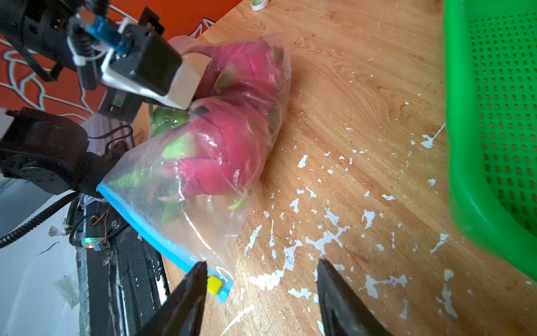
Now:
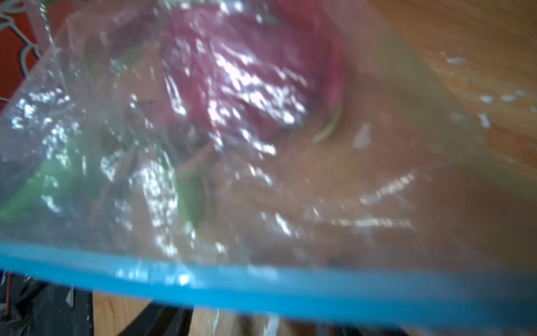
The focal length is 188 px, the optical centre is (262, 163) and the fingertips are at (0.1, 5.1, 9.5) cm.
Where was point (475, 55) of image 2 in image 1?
[357, 127]
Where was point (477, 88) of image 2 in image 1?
[353, 145]
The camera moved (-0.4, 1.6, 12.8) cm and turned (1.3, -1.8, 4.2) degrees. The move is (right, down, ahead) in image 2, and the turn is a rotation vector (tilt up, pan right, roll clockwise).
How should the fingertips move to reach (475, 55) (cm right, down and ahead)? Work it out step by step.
Match in image 1: (357, 127)
Lens distortion: small
With the camera's turn undone = (357, 127) rotated by (-1.3, 1.8, -4.2) degrees = (361, 124)
Disparity in x = 361 - 475 = -114 px
Pixels from centre = 361 - 262 = 99 px
Depth = (focal length * move right - pixels from centre * move ahead) / disparity = (188 * (-0.4) - 99 * 12.8) / (-114) = (-75.2 - 1267.2) / (-114) = -1342.4 / (-114) = 11.8 cm
Right of the camera ≈ 13.4 cm
Down from the camera ≈ -6.4 cm
Offset = (right, down, depth) - fingertips = (13.4, -6.4, 11.8) - (0.1, 5.1, 9.5) = (13.3, -11.5, 2.3) cm
Between the fingers? no
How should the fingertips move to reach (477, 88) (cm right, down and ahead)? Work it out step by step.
Match in image 1: (353, 145)
Lens distortion: small
With the camera's turn undone = (353, 145) rotated by (-1.3, 1.8, -4.2) degrees = (359, 142)
Disparity in x = 359 - 477 = -118 px
Pixels from centre = 359 - 262 = 97 px
Depth = (focal length * move right - pixels from centre * move ahead) / disparity = (188 * (-0.4) - 97 * 12.8) / (-118) = (-75.2 - 1241.6) / (-118) = -1316.8 / (-118) = 11.2 cm
Right of the camera ≈ 12.8 cm
Down from the camera ≈ -4.2 cm
Offset = (right, down, depth) - fingertips = (12.8, -4.2, 11.2) - (0.1, 5.1, 9.5) = (12.7, -9.3, 1.7) cm
Between the fingers? no
